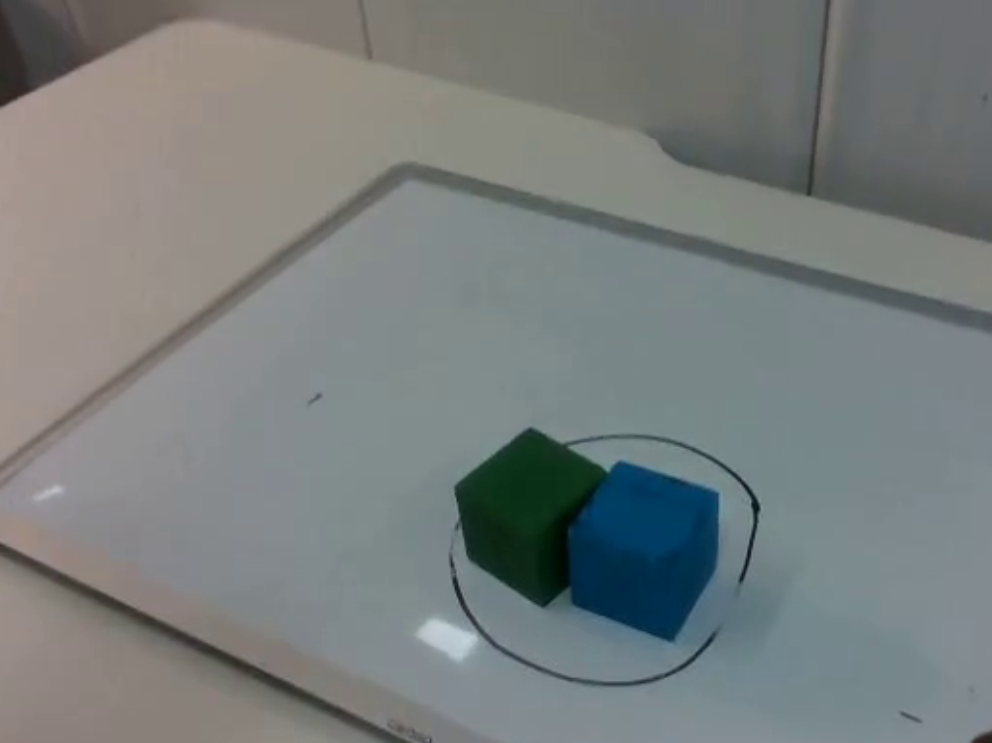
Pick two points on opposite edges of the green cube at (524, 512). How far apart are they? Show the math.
Actual size ≈ 6.8 cm
Endpoints: (490, 573), (561, 447)
Size in pixels = sqrt((561 - 490)^2 + (573 - 447)^2) = 145 px
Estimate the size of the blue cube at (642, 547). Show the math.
Actual size ≈ 6.8 cm
Endpoints: (615, 619), (669, 476)
Size in pixels = sqrt((669 - 615)^2 + (619 - 476)^2) = 153 px
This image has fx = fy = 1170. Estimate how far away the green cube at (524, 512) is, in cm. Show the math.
Distance from the camera = focal length * actual size / size in pixels = 1170 * 6.8 / 145 = 54.9 cm
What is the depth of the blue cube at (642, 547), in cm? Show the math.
Distance from the camera = focal length * actual size / size in pixels = 1170 * 6.8 / 153 = 52.0 cm
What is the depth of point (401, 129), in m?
0.89
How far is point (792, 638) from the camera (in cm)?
52.1
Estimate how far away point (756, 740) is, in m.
0.48
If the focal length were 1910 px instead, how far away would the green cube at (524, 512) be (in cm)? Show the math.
Distance from the camera = focal length * actual size / size in pixels = 1910 * 6.8 / 145 = 89.6 cm
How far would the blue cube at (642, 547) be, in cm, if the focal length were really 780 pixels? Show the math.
Distance from the camera = focal length * actual size / size in pixels = 780 * 6.8 / 153 = 34.7 cm
